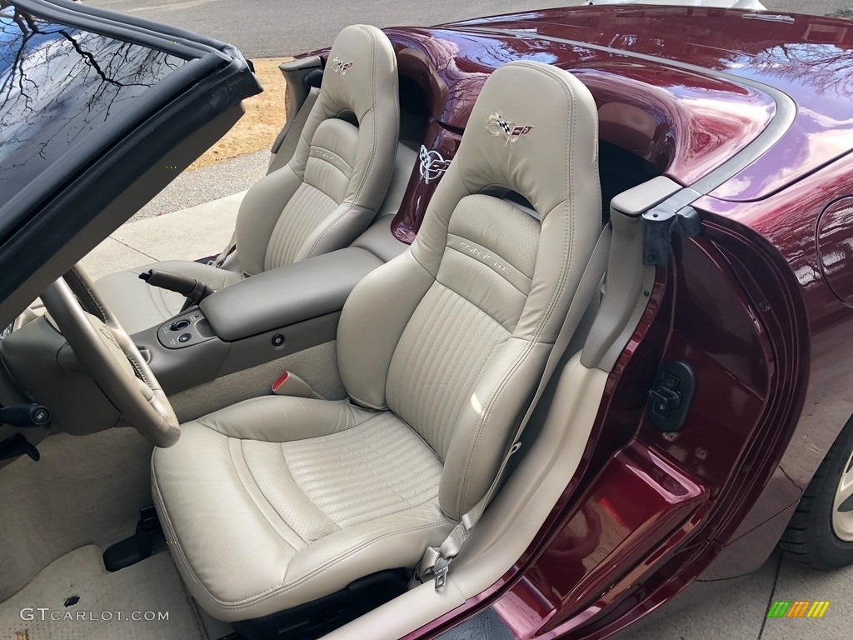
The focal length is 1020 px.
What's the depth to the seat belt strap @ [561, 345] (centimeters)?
146.5 cm.
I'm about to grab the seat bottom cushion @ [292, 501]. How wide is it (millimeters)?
439 mm.
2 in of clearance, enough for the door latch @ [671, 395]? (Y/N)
N.
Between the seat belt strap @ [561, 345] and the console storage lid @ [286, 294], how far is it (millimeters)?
593 mm.
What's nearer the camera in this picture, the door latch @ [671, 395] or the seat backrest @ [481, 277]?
The door latch.
